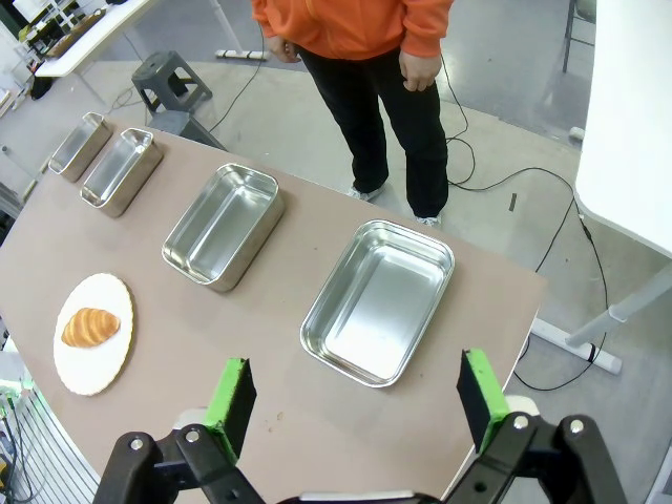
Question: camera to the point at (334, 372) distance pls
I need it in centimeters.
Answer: 45 cm

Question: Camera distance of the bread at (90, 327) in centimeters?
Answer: 53 cm

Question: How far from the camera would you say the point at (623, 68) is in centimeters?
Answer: 55 cm

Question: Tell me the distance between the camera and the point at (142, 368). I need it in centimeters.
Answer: 51 cm

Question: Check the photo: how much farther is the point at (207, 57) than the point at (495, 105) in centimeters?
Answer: 76 cm

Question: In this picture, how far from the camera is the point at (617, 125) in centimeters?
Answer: 51 cm

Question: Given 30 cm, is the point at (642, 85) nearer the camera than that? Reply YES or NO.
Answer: NO

